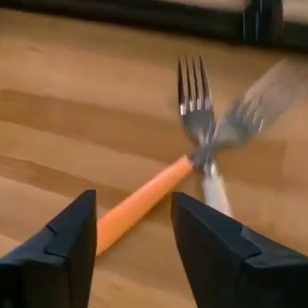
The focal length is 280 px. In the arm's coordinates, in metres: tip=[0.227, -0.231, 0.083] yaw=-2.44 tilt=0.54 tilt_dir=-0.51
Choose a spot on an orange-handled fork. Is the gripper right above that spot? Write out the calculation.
Orange-handled fork: pixel (165, 185)
Going straight down, the gripper lands at: (156, 197)
Error right in the image ≈ 0.007 m
Error up in the image ≈ 0.010 m
Image right, in the arm's axes = (cos(yaw), sin(yaw)) = (cos(-2.44), sin(-2.44)) = (-0.764, -0.645)
Image up, in the arm's axes = (-sin(yaw), cos(yaw)) = (0.645, -0.764)
Move = error right × image right + error up × image up = 0.007 × (-0.764, -0.645) + 0.010 × (0.645, -0.764) = (0.001, -0.012) m
New position = tip + move = (0.227, -0.231) + (0.001, -0.012) = (0.228, -0.243) m
Distance to move = √(0.001² + (-0.012)²) = 0.012 m
Lined up (within 0.02 m)? 0.012 < 0.02, so yes
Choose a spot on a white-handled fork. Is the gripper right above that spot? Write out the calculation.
White-handled fork: pixel (216, 193)
Going straight down, the gripper lands at: (156, 197)
Error right in the image ≈ 0.042 m
Error up in the image ≈ 0.004 m
Image right, in the arm's axes = (cos(yaw), sin(yaw)) = (cos(-2.44), sin(-2.44)) = (-0.764, -0.645)
Image up, in the arm's axes = (-sin(yaw), cos(yaw)) = (0.645, -0.764)
Move = error right × image right + error up × image up = 0.042 × (-0.764, -0.645) + 0.004 × (0.645, -0.764) = (-0.030, -0.030) m
New position = tip + move = (0.227, -0.231) + (-0.030, -0.030) = (0.197, -0.261) m
Distance to move = √((-0.030)² + (-0.030)²) = 0.042 m
Lined up (within 0.02 m)? 0.042 ≥ 0.02, so no
